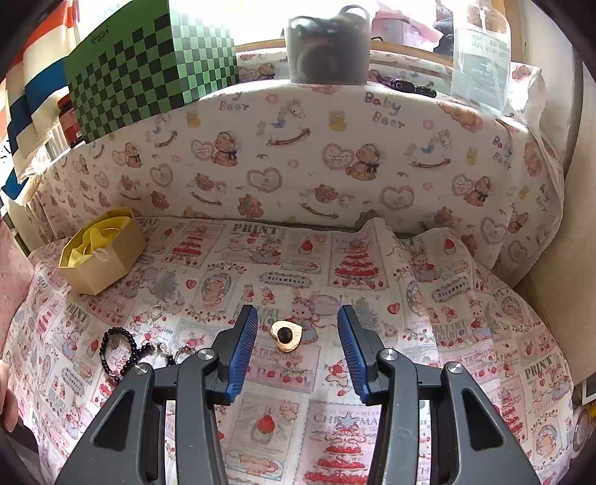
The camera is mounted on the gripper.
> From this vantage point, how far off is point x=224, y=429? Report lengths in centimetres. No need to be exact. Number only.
11
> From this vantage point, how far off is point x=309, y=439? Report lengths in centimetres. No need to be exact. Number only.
11
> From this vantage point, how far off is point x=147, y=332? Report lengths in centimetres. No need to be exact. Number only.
16
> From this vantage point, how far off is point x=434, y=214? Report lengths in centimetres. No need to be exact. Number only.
21
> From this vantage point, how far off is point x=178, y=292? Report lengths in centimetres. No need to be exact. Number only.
19
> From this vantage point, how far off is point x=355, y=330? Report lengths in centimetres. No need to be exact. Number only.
9
